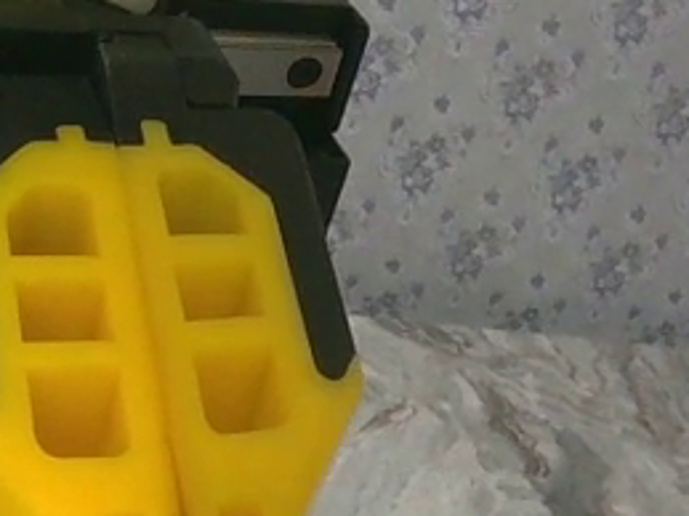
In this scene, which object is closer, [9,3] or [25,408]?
[25,408]

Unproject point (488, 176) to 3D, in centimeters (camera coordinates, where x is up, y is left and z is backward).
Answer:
(5.9, -9.9, -77.4)

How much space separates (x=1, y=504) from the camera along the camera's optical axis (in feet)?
0.333

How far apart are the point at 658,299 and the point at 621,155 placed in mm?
136

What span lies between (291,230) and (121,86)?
29 mm

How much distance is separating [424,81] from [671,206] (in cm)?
22.6

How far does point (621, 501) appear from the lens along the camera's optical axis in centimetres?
62.9

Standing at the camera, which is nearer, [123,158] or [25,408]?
[25,408]

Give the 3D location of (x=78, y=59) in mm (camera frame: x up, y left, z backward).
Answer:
(27, 37, -139)

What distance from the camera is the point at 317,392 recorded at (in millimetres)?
120

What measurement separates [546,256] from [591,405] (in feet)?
0.478

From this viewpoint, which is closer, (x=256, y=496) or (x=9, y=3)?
(x=256, y=496)

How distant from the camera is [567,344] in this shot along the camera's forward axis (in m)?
0.777

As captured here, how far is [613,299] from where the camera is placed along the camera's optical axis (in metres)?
0.856

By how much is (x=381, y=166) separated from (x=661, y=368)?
0.787 ft

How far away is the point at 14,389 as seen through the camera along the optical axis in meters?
0.105

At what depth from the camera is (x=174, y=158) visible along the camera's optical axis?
0.420 ft

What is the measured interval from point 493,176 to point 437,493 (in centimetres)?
26.9

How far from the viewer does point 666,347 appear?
2.660ft

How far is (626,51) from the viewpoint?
75.2 centimetres

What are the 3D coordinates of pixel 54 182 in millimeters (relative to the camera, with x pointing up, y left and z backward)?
(9, 34, -119)
